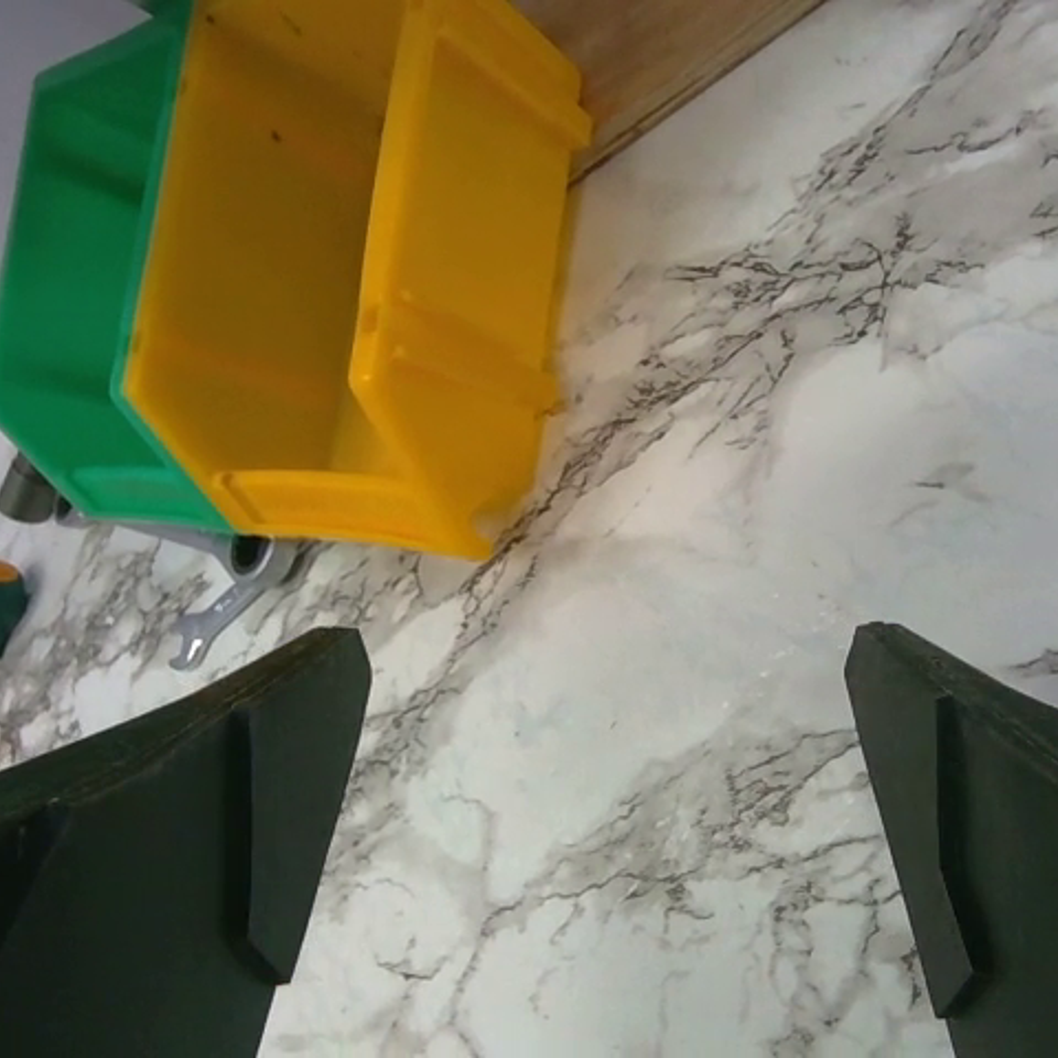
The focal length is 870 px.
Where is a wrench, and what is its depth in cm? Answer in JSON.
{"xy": [278, 563], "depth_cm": 34.5}
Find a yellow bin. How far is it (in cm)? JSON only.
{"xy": [318, 274], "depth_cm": 32.6}
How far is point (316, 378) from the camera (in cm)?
32.8
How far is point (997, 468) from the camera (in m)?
0.208
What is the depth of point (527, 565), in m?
0.285
